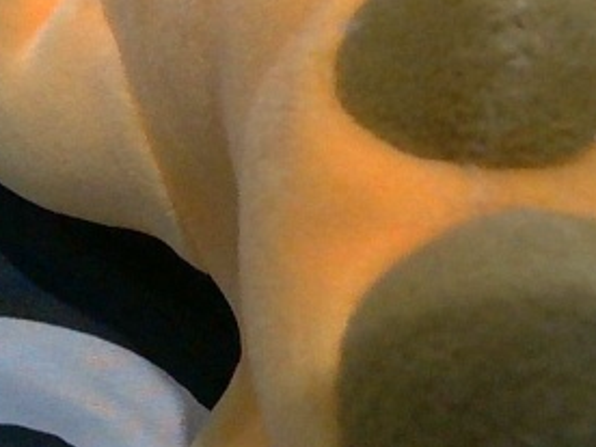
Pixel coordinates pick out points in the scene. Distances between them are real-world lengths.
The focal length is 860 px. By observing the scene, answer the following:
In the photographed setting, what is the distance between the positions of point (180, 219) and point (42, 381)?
64mm

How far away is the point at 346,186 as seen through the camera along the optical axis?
0.061 m

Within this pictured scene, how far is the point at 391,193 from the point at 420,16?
12 mm

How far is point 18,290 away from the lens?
171 mm

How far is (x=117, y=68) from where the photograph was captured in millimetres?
114

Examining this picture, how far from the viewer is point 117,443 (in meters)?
0.165

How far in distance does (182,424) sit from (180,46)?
0.287 ft

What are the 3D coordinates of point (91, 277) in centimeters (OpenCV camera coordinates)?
(-3.9, 1.0, 17.2)

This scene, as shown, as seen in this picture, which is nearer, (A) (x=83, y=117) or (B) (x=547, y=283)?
(B) (x=547, y=283)

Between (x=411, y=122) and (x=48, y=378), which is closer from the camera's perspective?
(x=411, y=122)

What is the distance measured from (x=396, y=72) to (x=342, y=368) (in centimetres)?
2.0

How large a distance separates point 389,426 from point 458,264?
0.011m

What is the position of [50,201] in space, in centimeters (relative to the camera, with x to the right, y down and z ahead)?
(-3.7, -0.4, 13.4)

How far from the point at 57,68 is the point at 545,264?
0.088 m

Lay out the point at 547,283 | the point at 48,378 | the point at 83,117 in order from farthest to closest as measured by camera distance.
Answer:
the point at 48,378
the point at 83,117
the point at 547,283

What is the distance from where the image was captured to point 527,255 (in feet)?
0.172

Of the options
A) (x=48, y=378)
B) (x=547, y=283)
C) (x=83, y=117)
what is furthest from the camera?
(x=48, y=378)

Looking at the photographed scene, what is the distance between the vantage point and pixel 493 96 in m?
0.056

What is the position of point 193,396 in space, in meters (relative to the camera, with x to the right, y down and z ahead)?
(-0.019, 0.032, 0.166)

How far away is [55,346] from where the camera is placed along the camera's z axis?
167mm

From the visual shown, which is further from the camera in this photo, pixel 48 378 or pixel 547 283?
pixel 48 378

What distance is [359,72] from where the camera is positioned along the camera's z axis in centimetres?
6.1

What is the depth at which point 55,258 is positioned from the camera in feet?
0.570
